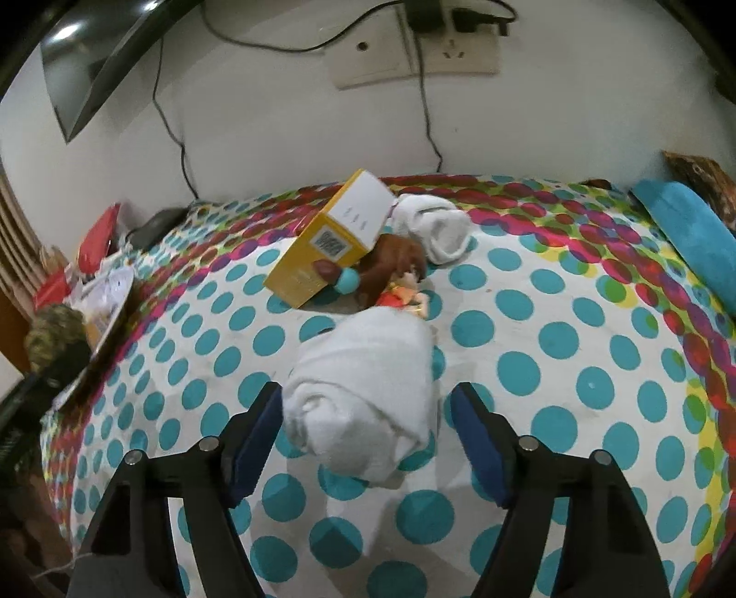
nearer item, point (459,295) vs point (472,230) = Point (459,295)
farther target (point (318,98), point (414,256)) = Point (318,98)
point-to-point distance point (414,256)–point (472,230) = 8.7 cm
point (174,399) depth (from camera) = 15.9 cm
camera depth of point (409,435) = 9.0 cm
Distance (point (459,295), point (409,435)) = 10.0 cm
